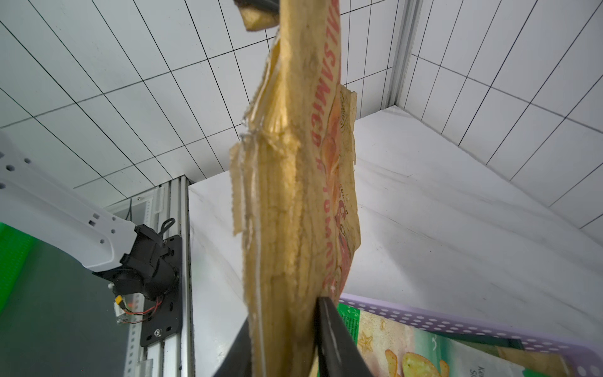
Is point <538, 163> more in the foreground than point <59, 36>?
no
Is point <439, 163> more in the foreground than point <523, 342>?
no
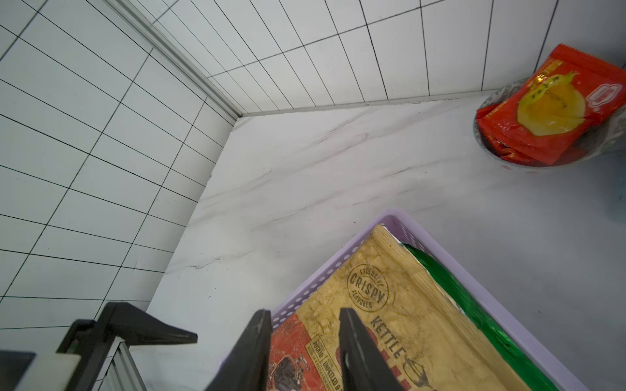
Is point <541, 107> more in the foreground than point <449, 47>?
yes
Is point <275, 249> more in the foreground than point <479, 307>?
no
